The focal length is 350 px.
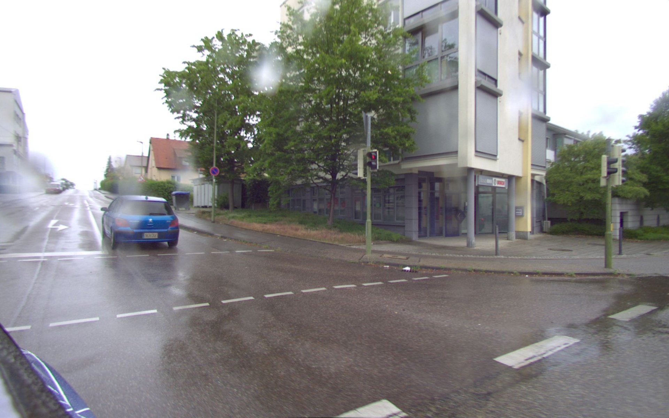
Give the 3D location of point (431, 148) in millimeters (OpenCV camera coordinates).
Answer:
(4053, -2266, 13791)

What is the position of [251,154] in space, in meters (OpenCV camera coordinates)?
(-3.80, -2.54, 16.96)

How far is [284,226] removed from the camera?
15.3 m

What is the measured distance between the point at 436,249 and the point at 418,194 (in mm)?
3615

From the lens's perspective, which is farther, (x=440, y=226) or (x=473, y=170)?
(x=440, y=226)

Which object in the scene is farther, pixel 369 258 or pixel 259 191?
pixel 259 191

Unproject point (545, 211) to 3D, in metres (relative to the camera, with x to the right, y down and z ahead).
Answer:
(13.98, 0.25, 22.51)

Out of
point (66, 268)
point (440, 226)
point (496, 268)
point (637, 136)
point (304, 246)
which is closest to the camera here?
point (66, 268)

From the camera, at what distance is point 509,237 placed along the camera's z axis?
15893mm

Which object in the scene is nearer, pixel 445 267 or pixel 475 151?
pixel 445 267

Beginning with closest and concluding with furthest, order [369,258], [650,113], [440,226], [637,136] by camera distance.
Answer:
[369,258] → [440,226] → [650,113] → [637,136]

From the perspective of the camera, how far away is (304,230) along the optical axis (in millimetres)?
13828

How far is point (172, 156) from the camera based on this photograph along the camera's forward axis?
56.7 metres

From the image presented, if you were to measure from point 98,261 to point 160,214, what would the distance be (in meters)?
1.78

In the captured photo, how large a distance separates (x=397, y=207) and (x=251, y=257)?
848 centimetres

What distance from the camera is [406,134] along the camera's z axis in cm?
1267

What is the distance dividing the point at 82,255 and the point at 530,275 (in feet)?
36.4

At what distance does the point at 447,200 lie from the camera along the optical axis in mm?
16784

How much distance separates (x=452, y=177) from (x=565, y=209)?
32.9 ft

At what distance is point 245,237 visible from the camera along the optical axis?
12870 mm

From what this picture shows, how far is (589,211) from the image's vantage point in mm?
18804

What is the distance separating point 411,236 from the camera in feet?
49.6

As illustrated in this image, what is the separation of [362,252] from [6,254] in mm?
9235
